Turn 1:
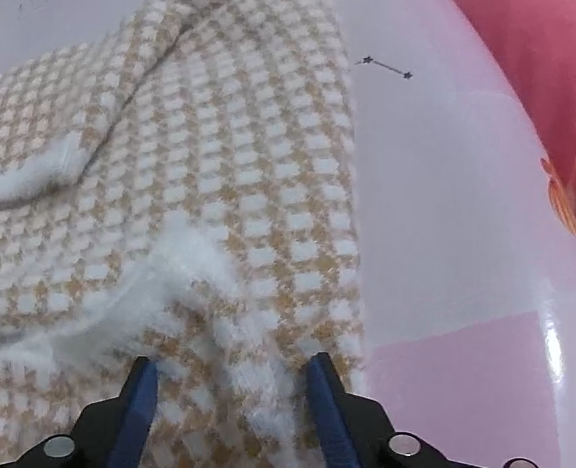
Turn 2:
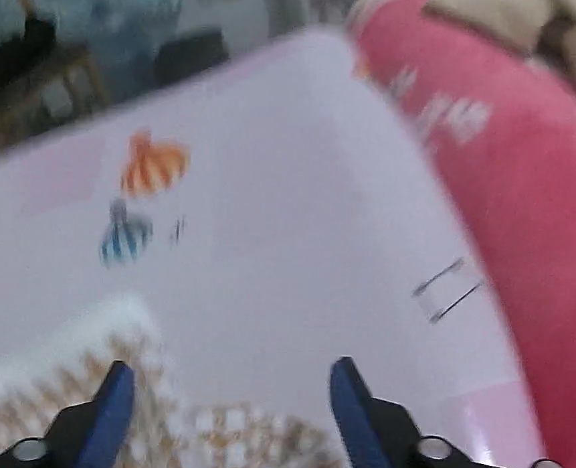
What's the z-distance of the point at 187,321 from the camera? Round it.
8 inches
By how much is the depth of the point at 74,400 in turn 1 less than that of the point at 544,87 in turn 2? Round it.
4 inches
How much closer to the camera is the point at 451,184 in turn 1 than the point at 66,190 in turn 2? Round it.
6 inches
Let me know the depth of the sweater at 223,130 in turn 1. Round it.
6 inches
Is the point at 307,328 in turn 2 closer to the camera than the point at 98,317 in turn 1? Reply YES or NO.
NO
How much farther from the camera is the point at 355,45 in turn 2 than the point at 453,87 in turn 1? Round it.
6 inches
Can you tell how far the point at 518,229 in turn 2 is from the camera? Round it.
7 inches
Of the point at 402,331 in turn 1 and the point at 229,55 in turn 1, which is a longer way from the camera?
The point at 229,55 in turn 1
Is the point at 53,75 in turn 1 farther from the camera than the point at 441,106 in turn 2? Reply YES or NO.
NO
